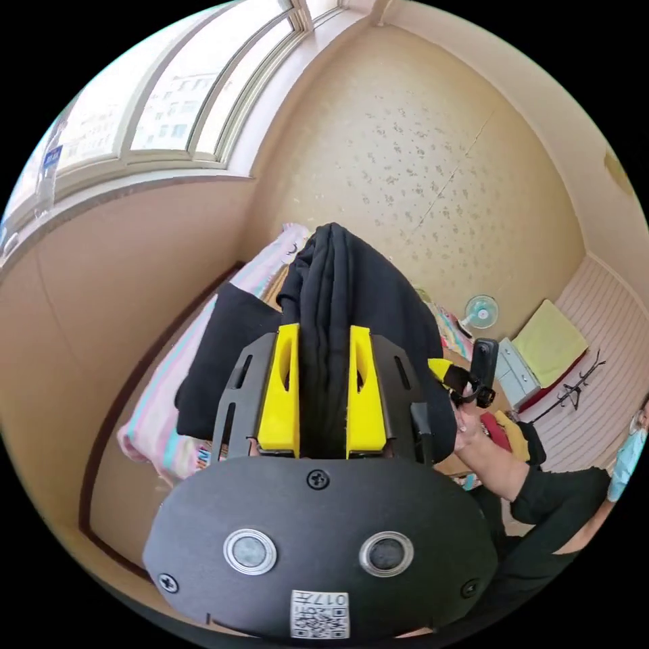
Compute the depth difference, point x=409, y=214 minus point x=275, y=420. (Unit: feet)
4.5
Compute the depth difference, point x=433, y=261 minus point x=275, y=198. (Unit: feet)
0.8
the depth at point x=445, y=256 (feet)?
5.4
Checking: how far is point x=439, y=180 from my camera right now (feet)?
3.9
What's the distance from my viewpoint to point x=286, y=217 (feet)?
5.1
In three-dimensional space, how far apart are point x=439, y=180 and point x=445, y=256 (feet)?
2.5
how far away is point x=275, y=198 from point x=275, y=420
(Unit: feet)
6.2
